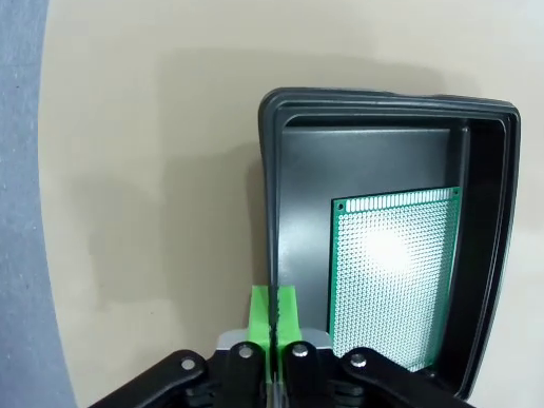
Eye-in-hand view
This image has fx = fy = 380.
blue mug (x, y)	no blue mug in view
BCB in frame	yes
